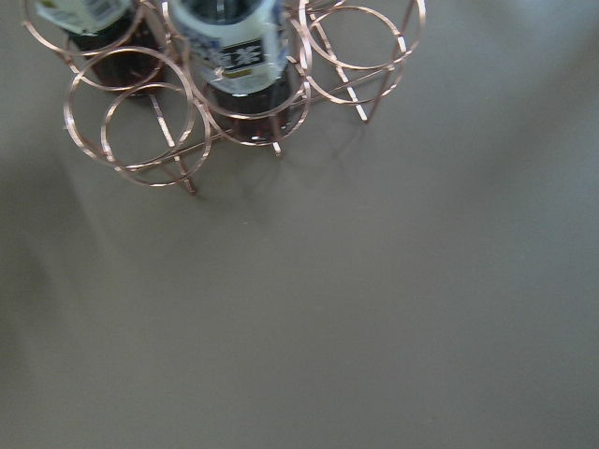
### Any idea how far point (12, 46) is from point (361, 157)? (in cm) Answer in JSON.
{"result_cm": 35.0}

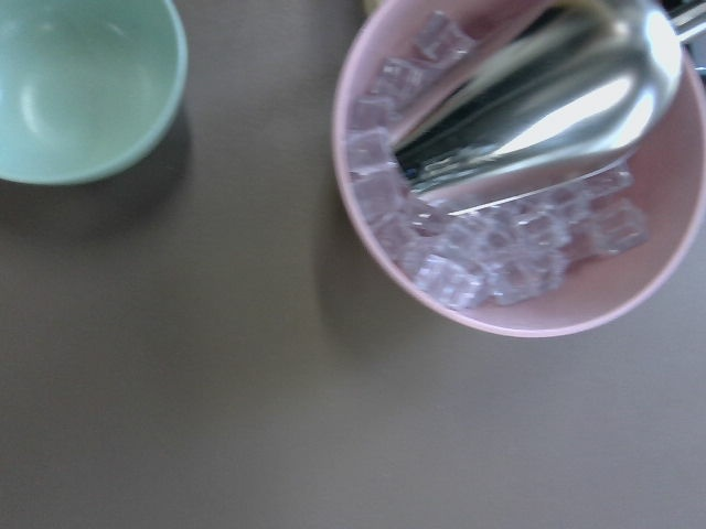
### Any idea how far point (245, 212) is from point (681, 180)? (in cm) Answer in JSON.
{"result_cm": 25.4}

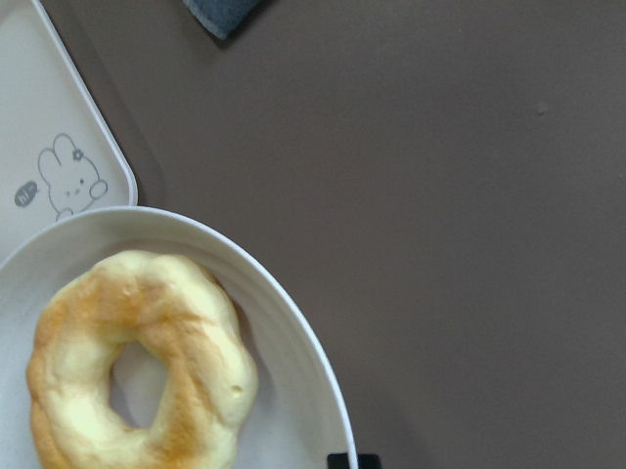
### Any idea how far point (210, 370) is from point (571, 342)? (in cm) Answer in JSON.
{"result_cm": 20.9}

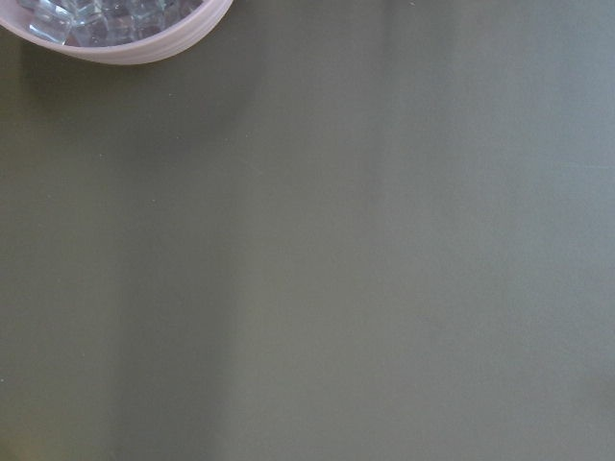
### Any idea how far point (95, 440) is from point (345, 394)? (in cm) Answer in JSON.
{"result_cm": 20.3}

